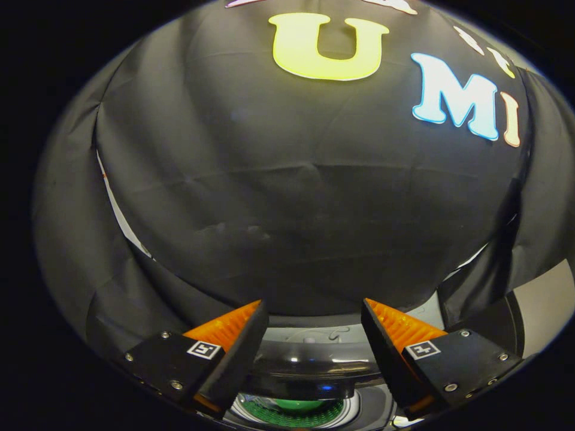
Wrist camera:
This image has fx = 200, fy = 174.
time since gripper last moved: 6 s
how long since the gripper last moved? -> The gripper last moved 6 seconds ago.
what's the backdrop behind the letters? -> Black wrinkled fabric
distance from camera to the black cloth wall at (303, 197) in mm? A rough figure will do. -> roughly 568 millimetres
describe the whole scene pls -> A fisheye view shows a two-jaw gripper with orange and black fingers in front of a dark fabric backdrop. Colourful cut-out letters, including a yellow U and a blue M, are on the fabric near the top. Below the jaws there is a glossy dark curved object and something round and green.
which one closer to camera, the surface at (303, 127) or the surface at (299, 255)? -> the surface at (303, 127)
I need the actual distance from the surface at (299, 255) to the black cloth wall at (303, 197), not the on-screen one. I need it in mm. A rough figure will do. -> roughly 198 millimetres
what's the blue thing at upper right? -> A letter M
